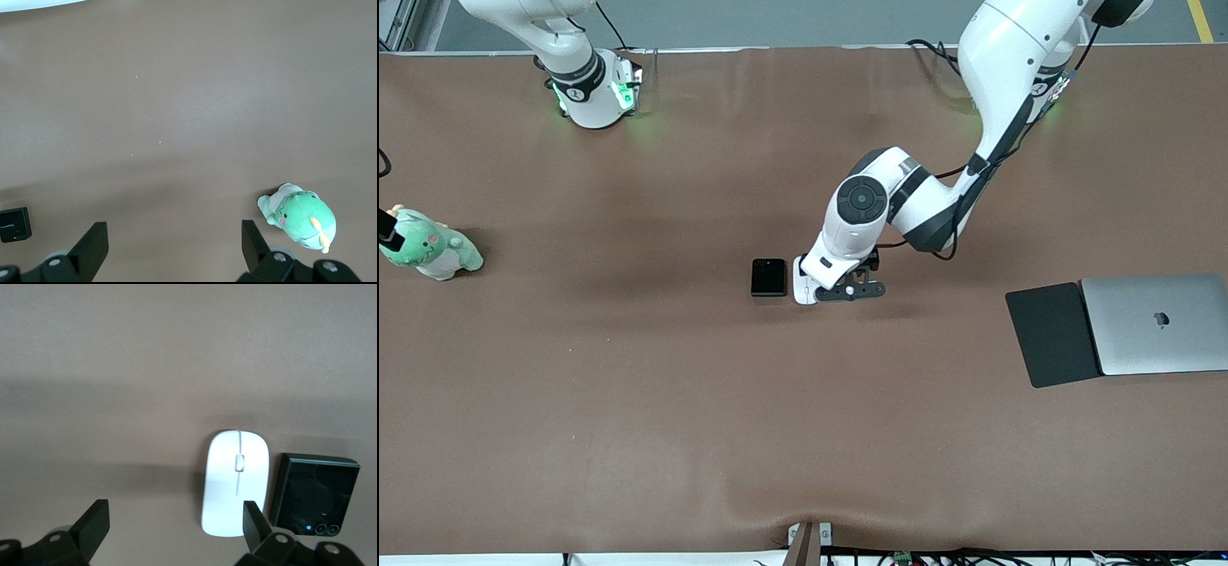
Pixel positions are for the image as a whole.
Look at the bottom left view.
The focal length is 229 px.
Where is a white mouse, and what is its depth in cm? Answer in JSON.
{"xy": [236, 481], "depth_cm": 20.5}
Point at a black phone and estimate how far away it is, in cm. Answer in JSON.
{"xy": [313, 493], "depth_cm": 22.4}
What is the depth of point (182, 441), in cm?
21.7
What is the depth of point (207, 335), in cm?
19.7
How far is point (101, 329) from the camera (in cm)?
19.1
